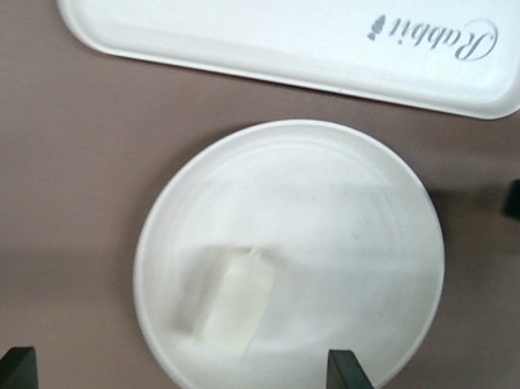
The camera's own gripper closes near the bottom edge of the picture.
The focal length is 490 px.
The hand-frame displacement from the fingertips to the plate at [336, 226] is 9.2 cm to the right, 2.5 cm up and 16.5 cm forward.
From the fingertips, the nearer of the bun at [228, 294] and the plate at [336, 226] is the bun.
